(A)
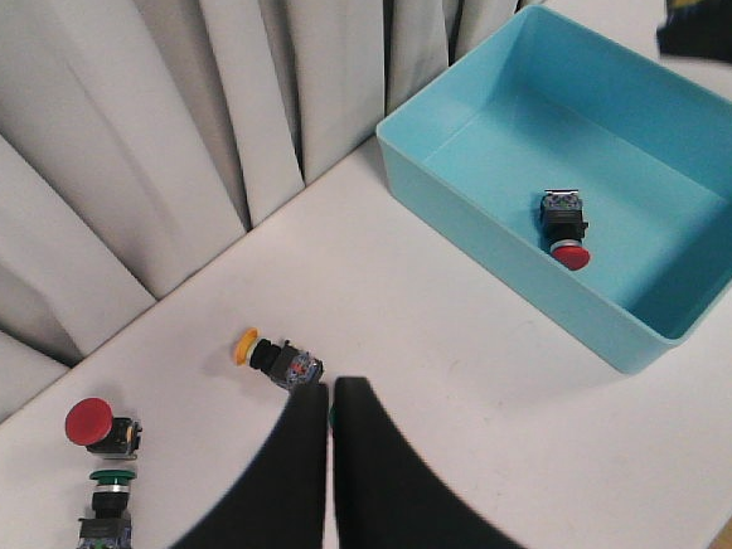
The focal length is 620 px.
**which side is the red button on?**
Left.

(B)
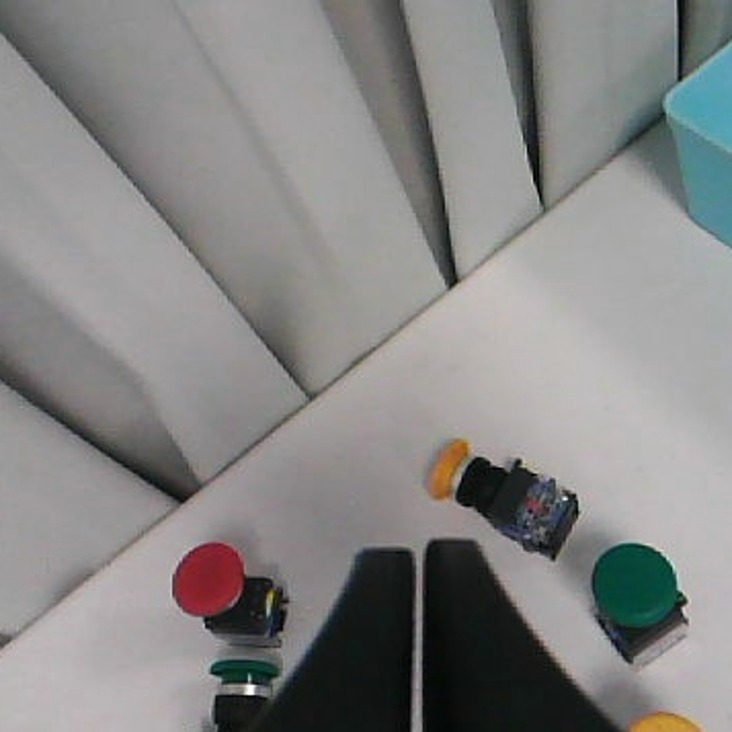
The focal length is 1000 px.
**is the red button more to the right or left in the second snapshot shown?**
Left.

